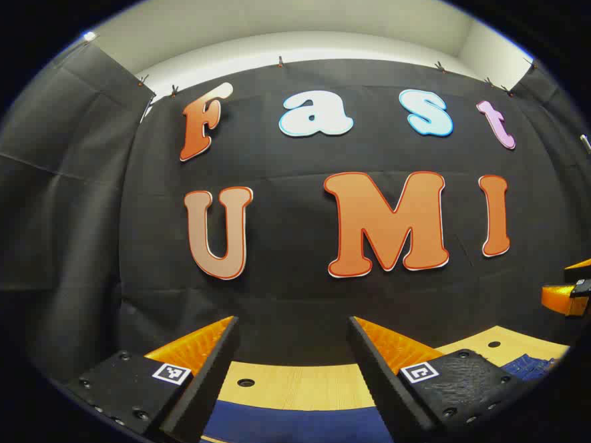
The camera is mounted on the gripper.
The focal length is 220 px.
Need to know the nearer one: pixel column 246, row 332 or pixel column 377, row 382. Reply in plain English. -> Pretty sure it's pixel column 377, row 382.
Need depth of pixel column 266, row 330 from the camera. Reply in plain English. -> The camera is 63.3 cm from pixel column 266, row 330.
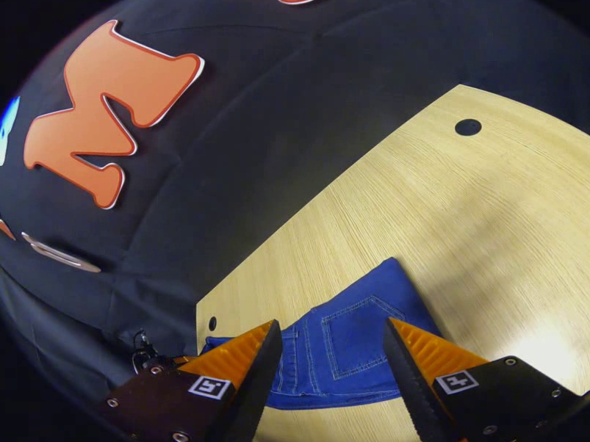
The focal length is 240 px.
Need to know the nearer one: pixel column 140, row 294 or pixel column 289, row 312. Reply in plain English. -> Pretty sure it's pixel column 289, row 312.
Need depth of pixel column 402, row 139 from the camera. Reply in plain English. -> The camera is 44.9 cm from pixel column 402, row 139.
